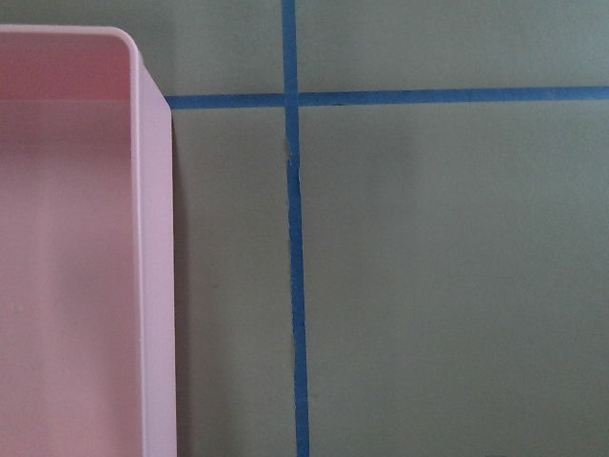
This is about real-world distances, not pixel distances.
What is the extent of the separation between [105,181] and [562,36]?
369 millimetres

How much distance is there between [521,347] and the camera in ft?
1.14

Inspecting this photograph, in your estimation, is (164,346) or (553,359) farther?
(553,359)

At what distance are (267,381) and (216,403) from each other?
1.67 inches

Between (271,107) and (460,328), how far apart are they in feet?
0.74

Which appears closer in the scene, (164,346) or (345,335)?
(164,346)

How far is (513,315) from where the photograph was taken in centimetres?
34.6

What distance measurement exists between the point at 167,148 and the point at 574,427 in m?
0.38

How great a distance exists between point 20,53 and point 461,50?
30.1cm

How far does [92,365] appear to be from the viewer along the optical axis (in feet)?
1.08

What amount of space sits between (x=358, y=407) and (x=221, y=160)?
0.715 feet

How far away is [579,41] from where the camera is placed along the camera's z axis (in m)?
0.34

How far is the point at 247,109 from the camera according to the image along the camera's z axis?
0.33 m

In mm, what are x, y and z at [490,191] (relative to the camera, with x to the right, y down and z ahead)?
(144, -27, 343)

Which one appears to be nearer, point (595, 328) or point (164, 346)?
point (164, 346)

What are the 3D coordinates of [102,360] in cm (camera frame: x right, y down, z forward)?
(-15.2, 10.0, 32.9)

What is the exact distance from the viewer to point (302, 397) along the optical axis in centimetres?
34.0

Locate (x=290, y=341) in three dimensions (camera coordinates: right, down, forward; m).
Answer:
(-0.012, 0.088, 0.339)

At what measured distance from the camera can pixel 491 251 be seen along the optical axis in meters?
0.34

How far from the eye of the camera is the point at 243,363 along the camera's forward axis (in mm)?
337

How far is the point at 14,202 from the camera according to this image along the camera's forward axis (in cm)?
32.5
